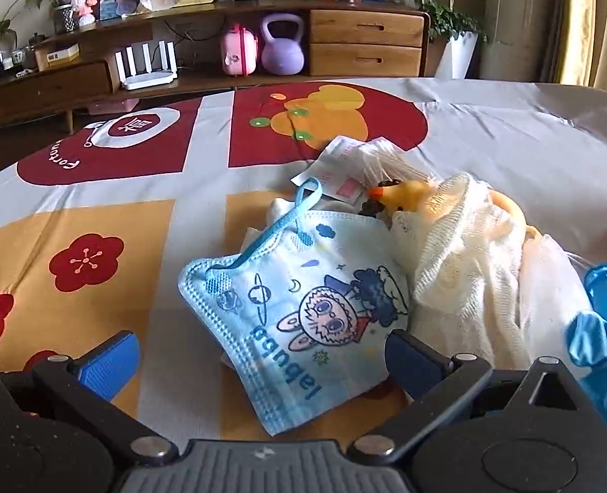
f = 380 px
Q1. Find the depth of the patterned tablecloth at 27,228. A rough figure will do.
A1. About 25 centimetres.

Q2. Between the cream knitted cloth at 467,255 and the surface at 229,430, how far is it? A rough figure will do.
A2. Looks like 13 centimetres.

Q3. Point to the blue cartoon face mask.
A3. 307,306

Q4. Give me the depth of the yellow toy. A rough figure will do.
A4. Roughly 21 centimetres.

